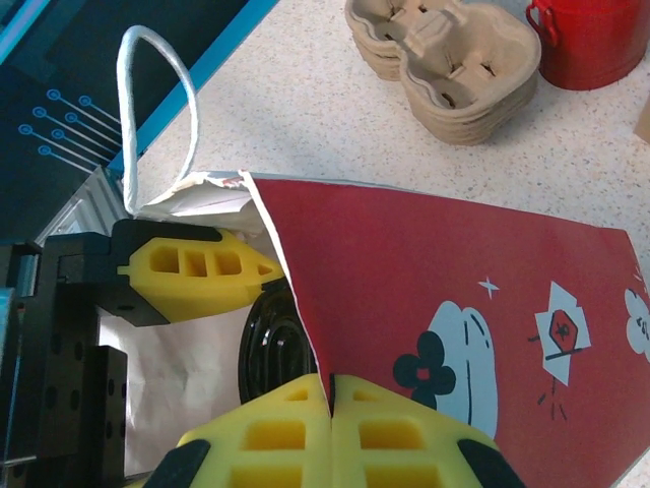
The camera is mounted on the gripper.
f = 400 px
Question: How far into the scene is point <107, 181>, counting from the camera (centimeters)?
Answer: 70.4 centimeters

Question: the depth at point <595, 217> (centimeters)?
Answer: 35.0 centimeters

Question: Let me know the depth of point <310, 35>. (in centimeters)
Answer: 57.6 centimeters

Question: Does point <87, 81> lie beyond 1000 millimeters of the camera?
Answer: no

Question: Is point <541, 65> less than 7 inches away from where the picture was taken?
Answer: no

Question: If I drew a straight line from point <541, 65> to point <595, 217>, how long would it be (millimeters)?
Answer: 164 millimeters

